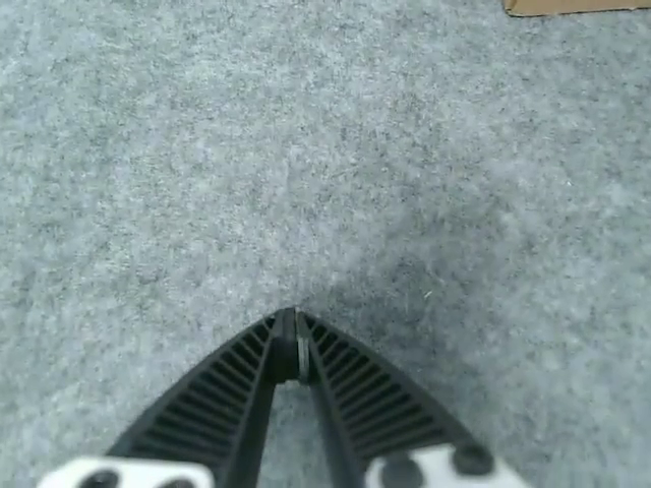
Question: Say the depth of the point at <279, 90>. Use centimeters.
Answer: Approximately 20.5 centimeters.

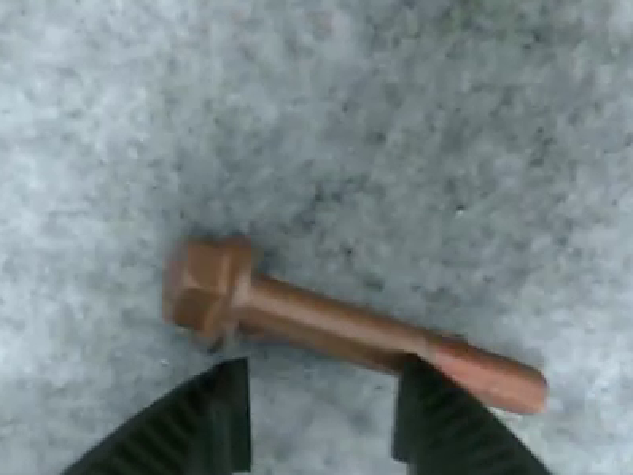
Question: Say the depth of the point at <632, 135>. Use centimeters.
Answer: Approximately 13.7 centimeters.

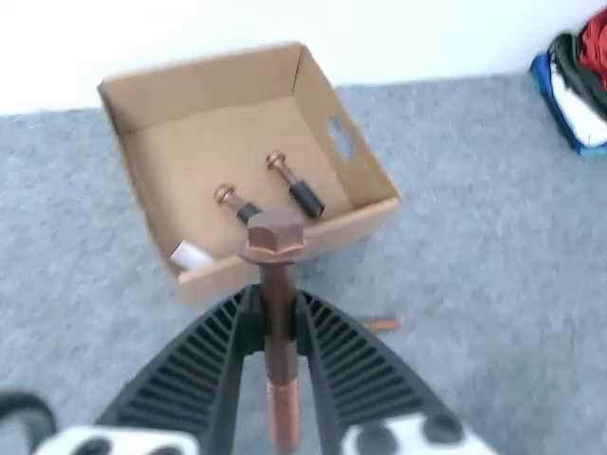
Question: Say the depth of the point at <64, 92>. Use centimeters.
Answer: Approximately 39.2 centimeters.

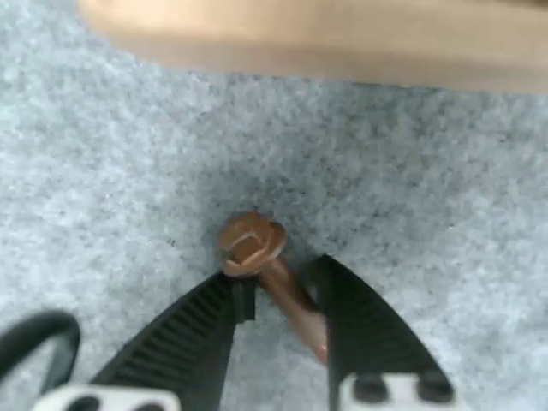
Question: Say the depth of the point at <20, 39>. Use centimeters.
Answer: Approximately 9.4 centimeters.

